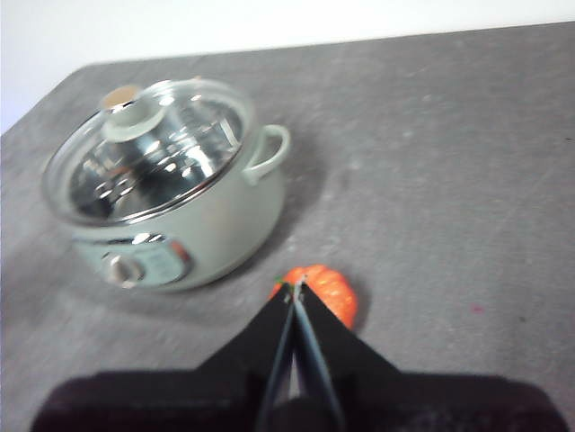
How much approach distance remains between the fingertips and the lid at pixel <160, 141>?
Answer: 37.2 cm in the pointing direction.
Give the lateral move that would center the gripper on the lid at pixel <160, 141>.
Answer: That's 16.1 cm to the left.
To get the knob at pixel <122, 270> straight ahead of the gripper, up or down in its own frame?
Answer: In the tool frame, pointing straight at the knob at pixel <122, 270> requires the gripper to move down.
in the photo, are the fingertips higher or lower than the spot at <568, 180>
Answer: The fingertips are lower in the photo.
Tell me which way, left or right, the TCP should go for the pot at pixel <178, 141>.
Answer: I'm going with left.
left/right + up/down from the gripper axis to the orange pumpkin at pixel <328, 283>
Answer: Shift 3.1 cm to the right and 11.9 cm down.
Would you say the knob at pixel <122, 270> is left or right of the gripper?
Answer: My answer: left.
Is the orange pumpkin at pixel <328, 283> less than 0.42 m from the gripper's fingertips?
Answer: yes
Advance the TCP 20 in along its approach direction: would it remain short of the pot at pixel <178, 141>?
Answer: no
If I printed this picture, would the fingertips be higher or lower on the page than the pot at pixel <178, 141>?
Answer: The fingertips are lower in the picture.
